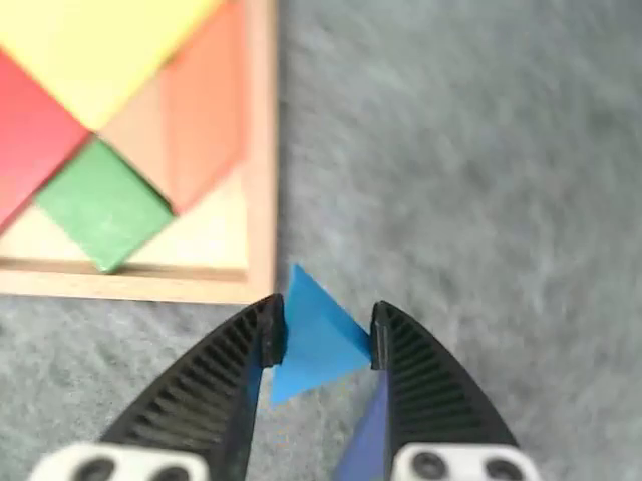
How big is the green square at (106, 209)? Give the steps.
Actual size ≈ 3.9 cm
Opposite edges: (64, 167), (140, 243)
Size in pixels = √((140 − 64)² + (243 − 167)²) = 107 px
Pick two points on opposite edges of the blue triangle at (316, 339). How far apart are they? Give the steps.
Actual size ≈ 2.4 cm
Opposite edges: (288, 335), (368, 347)
Size in pixels = √((368 − 288)² + (347 − 335)²) = 81 px
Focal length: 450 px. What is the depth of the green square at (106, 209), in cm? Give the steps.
Distance from the camera = focal length × actual size / size in pixels = 450 × 3.9 / 107 = 16.4 cm
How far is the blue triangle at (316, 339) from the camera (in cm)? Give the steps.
Distance from the camera = focal length × actual size / size in pixels = 450 × 2.4 / 81 = 13.3 cm
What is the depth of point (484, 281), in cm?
19.0
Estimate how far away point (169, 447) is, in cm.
7.8
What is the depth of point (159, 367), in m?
0.201
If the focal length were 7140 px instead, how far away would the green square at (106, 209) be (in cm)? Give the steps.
Distance from the camera = focal length × actual size / size in pixels = 7140 × 3.9 / 107 = 260.2 cm
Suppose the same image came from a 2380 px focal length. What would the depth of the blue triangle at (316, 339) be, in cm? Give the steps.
Distance from the camera = focal length × actual size / size in pixels = 2380 × 2.4 / 81 = 70.5 cm
